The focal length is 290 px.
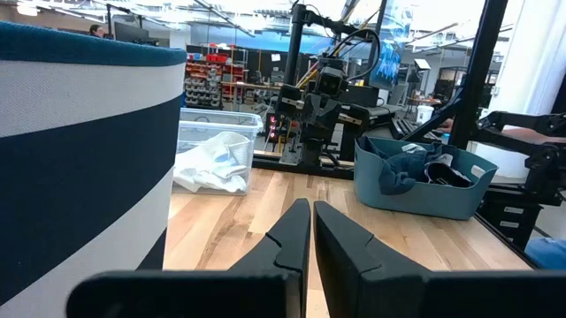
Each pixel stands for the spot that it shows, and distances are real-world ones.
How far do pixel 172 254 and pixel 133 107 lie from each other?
0.25m

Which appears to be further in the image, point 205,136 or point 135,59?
point 205,136

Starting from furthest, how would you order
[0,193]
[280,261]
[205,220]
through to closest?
[205,220] > [0,193] > [280,261]

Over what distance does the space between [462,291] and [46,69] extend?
132 mm

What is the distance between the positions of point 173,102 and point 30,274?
13.5cm

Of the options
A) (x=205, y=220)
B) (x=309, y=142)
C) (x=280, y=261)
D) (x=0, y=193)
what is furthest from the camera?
(x=309, y=142)

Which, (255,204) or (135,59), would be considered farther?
(255,204)

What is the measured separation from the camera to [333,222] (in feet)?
0.28

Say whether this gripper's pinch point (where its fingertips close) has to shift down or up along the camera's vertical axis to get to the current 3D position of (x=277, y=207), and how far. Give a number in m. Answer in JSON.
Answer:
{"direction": "down", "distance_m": 0.057}

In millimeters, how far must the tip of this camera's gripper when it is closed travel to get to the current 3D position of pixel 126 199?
129

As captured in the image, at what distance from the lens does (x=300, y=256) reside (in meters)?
0.07

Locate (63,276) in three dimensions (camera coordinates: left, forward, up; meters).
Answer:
(0.109, 0.139, -0.056)

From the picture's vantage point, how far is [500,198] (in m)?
0.77

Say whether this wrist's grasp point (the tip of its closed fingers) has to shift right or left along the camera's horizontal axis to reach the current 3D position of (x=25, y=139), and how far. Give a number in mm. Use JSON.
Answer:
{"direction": "left", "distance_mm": 101}

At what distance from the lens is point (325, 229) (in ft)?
0.28

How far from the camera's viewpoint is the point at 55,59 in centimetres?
10.1

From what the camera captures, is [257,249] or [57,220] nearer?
[257,249]

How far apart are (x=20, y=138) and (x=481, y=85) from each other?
80.4 cm

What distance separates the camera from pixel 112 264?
0.18m

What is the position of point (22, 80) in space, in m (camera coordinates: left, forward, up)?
(0.085, 0.092, 0.026)

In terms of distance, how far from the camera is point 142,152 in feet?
0.60

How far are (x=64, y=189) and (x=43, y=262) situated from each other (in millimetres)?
33

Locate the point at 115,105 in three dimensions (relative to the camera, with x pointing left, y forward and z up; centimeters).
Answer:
(8.5, 14.3, 2.8)

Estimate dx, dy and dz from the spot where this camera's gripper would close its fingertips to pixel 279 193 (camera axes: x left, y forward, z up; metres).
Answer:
(0.020, 0.411, -0.038)

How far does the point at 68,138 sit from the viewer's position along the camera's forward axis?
0.389 ft

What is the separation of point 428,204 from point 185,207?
430 millimetres

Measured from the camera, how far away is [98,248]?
0.525 ft
